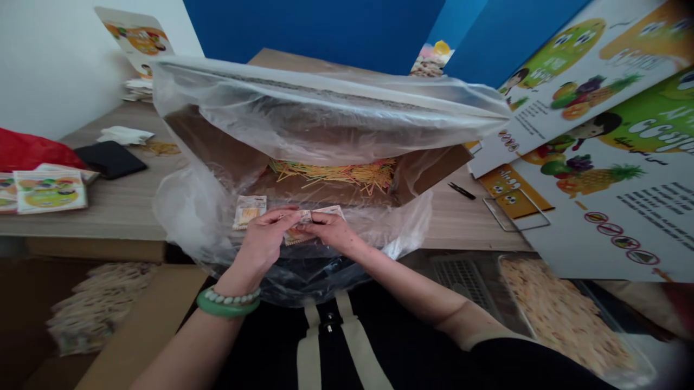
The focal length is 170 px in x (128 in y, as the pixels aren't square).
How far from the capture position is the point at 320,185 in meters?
0.447

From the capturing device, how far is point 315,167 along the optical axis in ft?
1.640

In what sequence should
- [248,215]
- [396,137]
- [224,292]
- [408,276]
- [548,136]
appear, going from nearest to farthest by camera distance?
[396,137] → [224,292] → [408,276] → [248,215] → [548,136]

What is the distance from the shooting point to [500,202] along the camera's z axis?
22.69 inches

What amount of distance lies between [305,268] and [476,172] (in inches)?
28.55

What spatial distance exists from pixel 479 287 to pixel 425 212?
74.9 centimetres

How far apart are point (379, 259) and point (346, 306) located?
14.4 cm

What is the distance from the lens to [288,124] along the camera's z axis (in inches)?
5.84

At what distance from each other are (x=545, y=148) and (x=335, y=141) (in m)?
0.654

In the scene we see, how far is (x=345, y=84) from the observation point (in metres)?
0.173

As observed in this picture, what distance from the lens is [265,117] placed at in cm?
14.5

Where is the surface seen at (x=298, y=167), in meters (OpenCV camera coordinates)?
(-0.123, -0.104, 0.485)

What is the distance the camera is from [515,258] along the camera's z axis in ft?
2.449

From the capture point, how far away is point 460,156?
0.276 metres

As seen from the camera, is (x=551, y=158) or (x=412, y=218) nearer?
(x=412, y=218)

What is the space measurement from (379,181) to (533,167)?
456mm

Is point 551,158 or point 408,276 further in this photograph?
point 551,158

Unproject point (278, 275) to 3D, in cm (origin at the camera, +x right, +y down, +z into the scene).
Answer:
(-13.6, 23.2, 36.6)

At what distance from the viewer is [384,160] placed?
1.666ft

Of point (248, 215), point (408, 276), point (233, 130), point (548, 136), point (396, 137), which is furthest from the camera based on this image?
point (548, 136)

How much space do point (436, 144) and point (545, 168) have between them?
515 mm

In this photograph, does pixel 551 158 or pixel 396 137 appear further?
pixel 551 158

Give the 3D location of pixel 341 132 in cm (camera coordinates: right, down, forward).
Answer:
(0.0, -7.8, 15.9)
